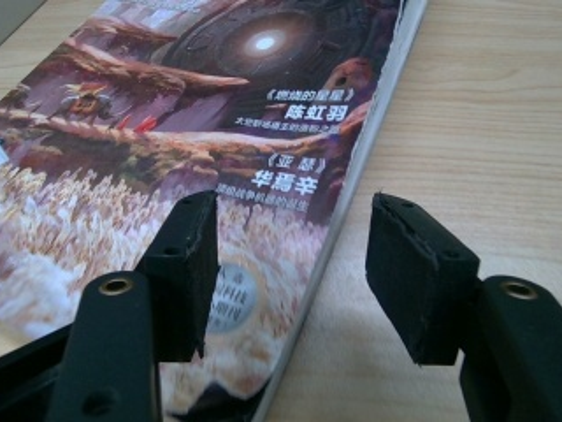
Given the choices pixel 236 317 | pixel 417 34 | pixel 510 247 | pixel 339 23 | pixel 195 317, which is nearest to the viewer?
pixel 195 317

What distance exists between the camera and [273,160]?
14.1cm

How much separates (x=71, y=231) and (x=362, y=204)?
11.1cm

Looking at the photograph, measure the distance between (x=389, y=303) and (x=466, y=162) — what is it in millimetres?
89

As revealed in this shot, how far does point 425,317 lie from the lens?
2.94 inches

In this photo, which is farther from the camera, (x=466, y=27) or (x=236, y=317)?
(x=466, y=27)

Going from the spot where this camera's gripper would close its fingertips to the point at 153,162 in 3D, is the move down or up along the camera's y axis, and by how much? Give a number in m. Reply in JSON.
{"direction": "up", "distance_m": 0.026}

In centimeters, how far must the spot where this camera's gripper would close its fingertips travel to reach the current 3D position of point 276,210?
1.9

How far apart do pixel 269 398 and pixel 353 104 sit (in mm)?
104

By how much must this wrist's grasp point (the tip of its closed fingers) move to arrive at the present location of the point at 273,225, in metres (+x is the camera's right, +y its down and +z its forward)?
(-0.006, -0.001, 0.014)

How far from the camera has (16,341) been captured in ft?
0.425

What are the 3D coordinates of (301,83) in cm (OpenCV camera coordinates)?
(0.8, -5.3, 15.9)

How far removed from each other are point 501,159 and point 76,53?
0.214m

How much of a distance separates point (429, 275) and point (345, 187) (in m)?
0.063

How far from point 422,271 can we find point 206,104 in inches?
4.90

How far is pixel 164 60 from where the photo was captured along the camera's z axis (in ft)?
0.619

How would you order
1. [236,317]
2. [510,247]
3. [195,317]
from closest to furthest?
[195,317] → [236,317] → [510,247]

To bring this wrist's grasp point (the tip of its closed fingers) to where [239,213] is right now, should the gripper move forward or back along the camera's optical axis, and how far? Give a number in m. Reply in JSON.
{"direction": "forward", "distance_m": 0.020}

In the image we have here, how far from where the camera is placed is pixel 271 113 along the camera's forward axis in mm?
155

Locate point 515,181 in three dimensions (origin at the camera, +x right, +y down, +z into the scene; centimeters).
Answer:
(8.8, -1.1, 14.8)

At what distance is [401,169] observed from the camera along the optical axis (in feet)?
0.507

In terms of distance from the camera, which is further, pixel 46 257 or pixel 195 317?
pixel 46 257

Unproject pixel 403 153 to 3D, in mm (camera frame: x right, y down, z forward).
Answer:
(50, -23, 158)

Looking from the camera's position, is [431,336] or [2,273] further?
[2,273]

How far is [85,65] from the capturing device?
194mm

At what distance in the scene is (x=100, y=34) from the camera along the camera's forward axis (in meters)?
0.208

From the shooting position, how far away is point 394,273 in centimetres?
8.7
